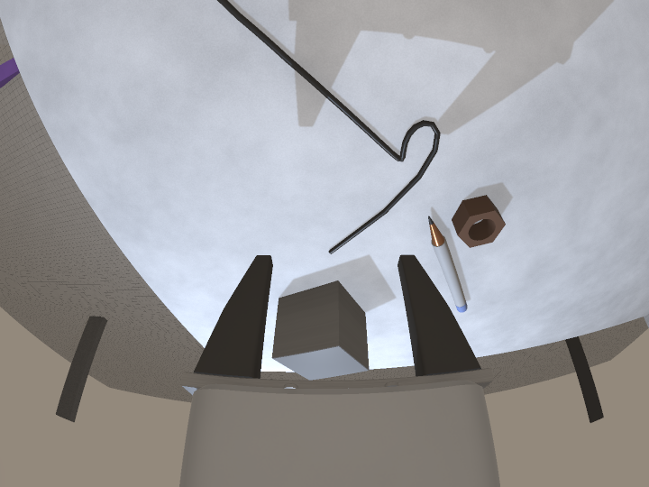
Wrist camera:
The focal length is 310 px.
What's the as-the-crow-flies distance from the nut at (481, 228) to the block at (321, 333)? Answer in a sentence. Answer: Between the nut at (481, 228) and the block at (321, 333), the distance is 14.7cm.
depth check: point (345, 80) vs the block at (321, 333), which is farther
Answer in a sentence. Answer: Comparing how far point (345, 80) and the block at (321, 333) are from the camera, the farther is the block at (321, 333).
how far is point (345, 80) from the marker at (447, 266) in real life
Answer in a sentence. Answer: In the real scene, the marker at (447, 266) and point (345, 80) are separated by 16.1cm, point to point.
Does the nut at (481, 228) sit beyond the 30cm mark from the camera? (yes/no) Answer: no
